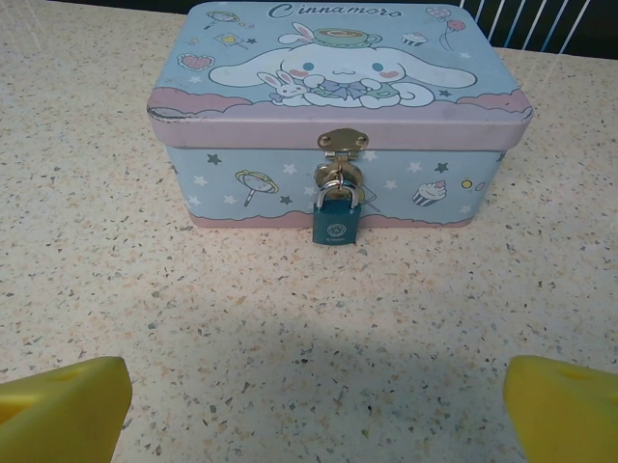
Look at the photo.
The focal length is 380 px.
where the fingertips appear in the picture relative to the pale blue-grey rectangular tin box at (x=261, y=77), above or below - Below
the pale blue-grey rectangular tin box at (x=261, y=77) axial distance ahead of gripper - 12.7cm
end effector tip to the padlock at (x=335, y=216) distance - 11.1cm
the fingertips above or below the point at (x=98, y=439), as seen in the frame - Above
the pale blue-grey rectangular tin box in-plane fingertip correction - Left 2.6cm, up 6.0cm
